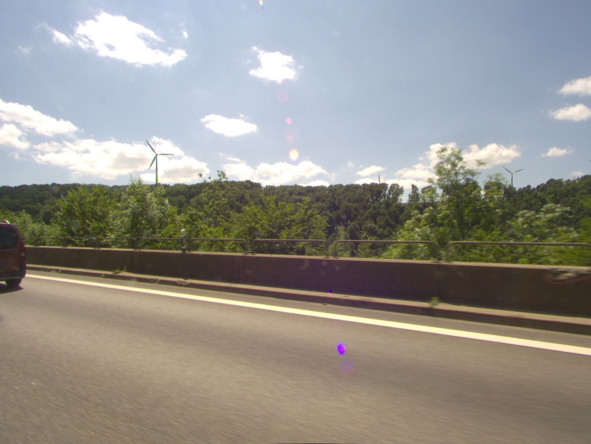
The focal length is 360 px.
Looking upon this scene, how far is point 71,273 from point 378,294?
1116 centimetres

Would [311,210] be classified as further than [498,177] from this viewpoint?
No

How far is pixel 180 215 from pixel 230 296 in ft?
71.6

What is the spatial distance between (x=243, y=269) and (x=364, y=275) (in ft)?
11.4

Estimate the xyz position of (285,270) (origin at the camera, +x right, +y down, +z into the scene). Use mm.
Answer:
(-231, 1133, 8809)

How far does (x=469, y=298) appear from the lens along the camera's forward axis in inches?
254

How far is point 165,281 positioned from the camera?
34.2 ft

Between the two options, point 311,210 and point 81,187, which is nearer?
point 311,210

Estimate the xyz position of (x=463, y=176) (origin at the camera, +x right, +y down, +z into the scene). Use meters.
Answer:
(9.38, -2.45, 19.91)

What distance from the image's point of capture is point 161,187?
927 inches

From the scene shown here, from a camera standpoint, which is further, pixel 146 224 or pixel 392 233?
pixel 146 224

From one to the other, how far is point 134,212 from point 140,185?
170cm

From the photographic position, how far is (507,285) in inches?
241

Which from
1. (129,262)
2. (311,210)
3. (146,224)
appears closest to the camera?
(129,262)

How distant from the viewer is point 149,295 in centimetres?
886

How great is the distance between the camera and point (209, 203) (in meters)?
28.9

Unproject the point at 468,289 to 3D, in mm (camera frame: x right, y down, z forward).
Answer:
(3157, 1177, 6437)

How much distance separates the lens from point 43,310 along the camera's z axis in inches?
283

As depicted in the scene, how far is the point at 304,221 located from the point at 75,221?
56.1 ft

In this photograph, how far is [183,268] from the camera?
36.0ft

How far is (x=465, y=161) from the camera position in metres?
19.4

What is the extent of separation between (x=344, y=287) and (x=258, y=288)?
7.10ft

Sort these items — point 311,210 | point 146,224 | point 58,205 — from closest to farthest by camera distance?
point 311,210 < point 146,224 < point 58,205
